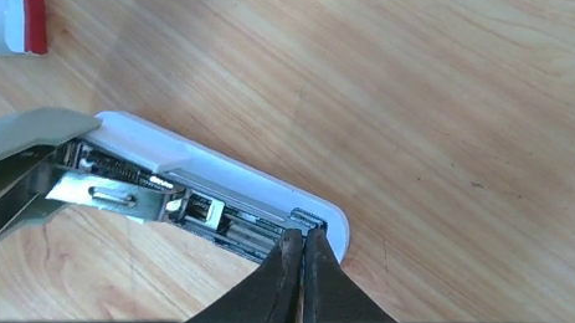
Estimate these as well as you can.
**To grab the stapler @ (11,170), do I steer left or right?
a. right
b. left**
b

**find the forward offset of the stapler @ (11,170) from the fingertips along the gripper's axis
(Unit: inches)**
0.6 inches.

